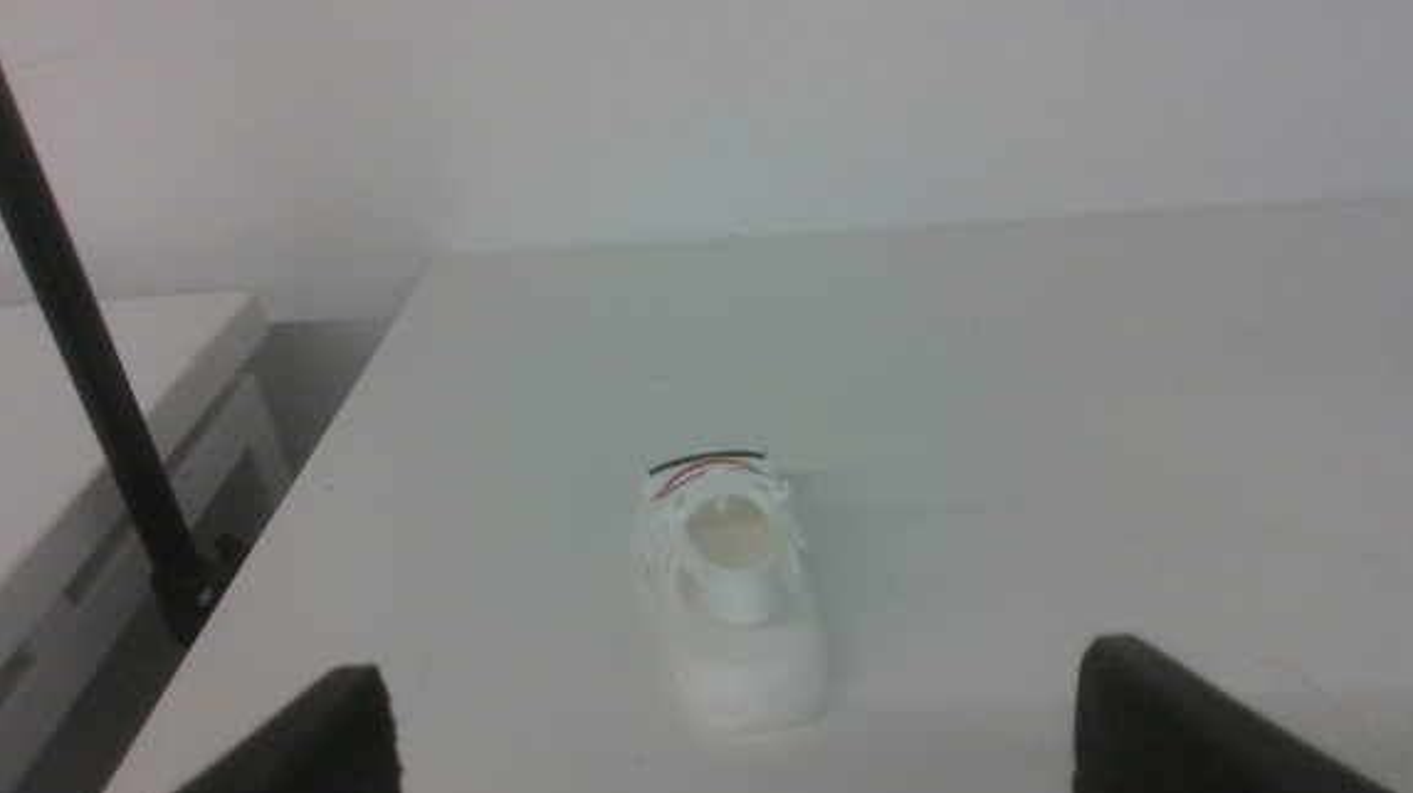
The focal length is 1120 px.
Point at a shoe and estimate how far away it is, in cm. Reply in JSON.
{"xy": [732, 594], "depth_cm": 32.2}
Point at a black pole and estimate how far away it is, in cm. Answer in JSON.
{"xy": [80, 349], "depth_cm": 43.2}
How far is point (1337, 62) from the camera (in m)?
0.564
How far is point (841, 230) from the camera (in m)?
0.627
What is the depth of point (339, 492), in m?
0.458
